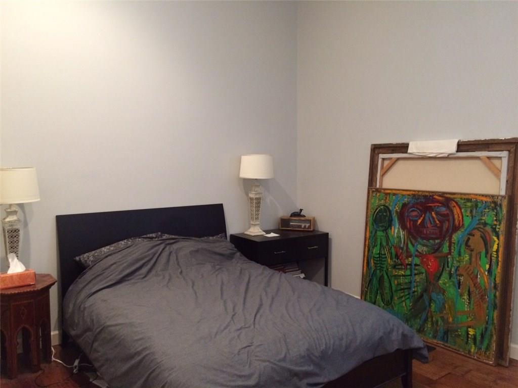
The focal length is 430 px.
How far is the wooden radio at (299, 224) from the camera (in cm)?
482.1
